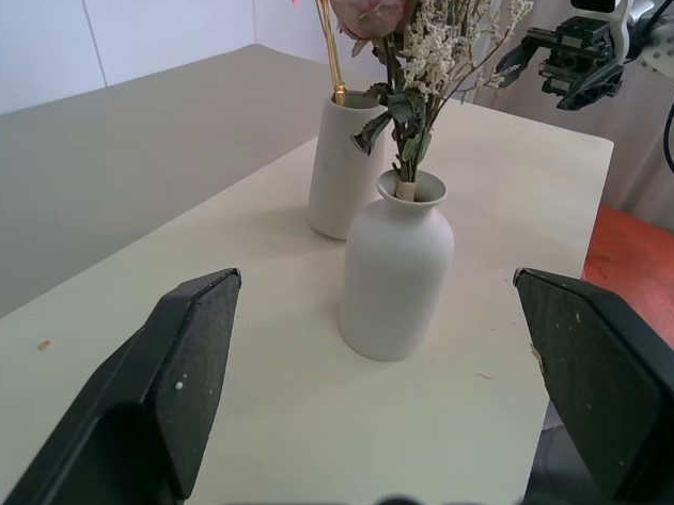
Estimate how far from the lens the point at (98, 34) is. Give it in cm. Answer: Its depth is about 66.6 cm.
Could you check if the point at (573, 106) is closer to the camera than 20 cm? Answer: No
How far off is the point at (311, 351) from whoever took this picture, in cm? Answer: Roughly 33.8 cm.
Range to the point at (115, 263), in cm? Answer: 40.0 cm from the camera.
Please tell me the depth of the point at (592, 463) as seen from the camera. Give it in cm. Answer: Somewhere near 7.3 cm.
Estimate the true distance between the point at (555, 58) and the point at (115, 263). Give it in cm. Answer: It's about 46.0 cm.
